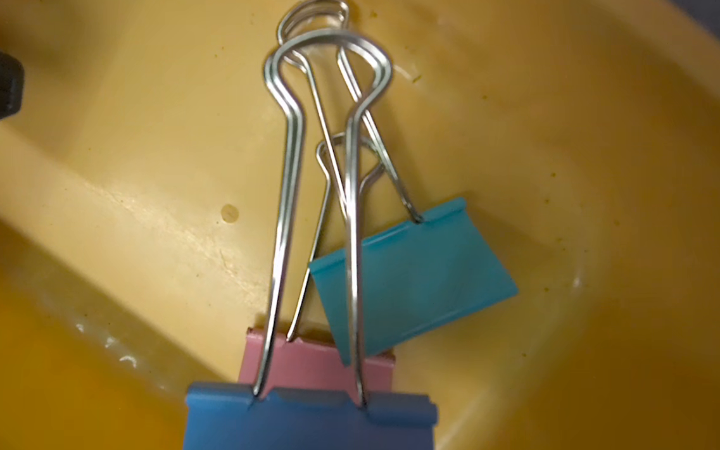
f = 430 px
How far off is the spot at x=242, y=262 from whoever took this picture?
approximately 146 mm
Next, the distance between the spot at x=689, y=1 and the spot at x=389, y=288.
approximately 113 mm
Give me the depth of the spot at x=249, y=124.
approximately 139 mm
